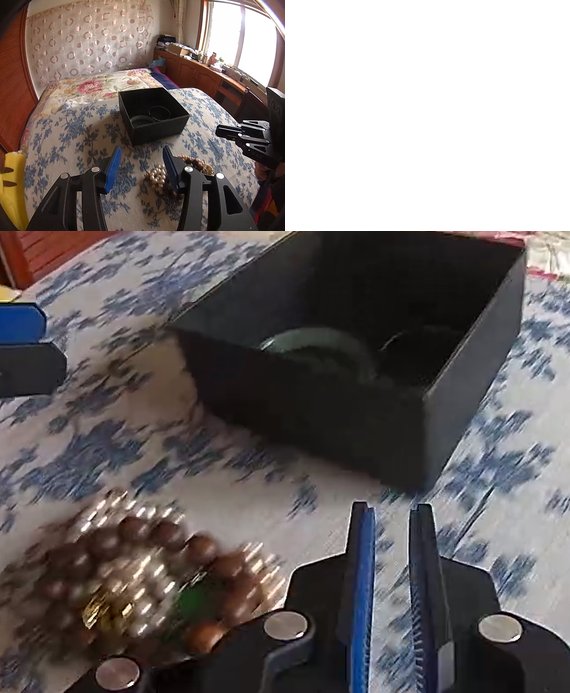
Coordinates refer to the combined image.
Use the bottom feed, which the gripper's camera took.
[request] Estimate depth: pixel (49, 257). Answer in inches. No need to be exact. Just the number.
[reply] 37
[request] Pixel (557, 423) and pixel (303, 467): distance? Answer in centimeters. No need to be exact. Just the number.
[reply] 12
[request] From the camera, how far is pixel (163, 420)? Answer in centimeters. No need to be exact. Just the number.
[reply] 28
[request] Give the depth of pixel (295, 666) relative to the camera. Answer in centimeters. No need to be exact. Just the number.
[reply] 8
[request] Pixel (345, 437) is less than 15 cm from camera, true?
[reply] no
